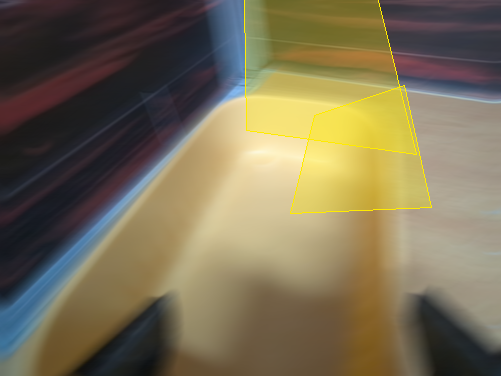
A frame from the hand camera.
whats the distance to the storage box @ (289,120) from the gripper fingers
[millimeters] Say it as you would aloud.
one hundred eighty-five millimetres
